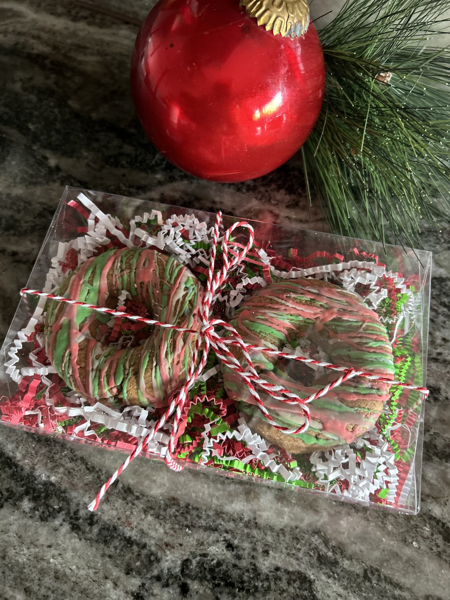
How about the glazed donut treat at [312, 334], does it exceed 6 cm across?
Answer: yes
What's the camera depth reading for the glazed donut treat at [312, 334]? Answer in centimeters. Round it. Tell me briefly.
Answer: 30 cm, roughly.
